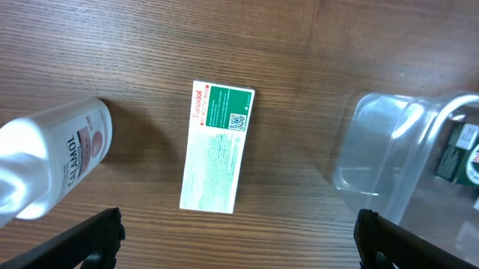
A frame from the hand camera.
Query: Express the small bottle's location in a fingertip-centered frame whose axes match the camera (x right, y down, z forward). Units: m.
Result: (-0.105, -0.030, 0.042)
